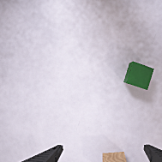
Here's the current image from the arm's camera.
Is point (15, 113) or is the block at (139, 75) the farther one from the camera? point (15, 113)
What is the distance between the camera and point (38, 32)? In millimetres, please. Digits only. 240
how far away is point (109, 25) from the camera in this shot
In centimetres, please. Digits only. 22.2
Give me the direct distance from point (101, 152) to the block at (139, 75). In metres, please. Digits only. 0.140
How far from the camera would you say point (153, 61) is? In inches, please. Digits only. 8.4
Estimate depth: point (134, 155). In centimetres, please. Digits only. 22.4
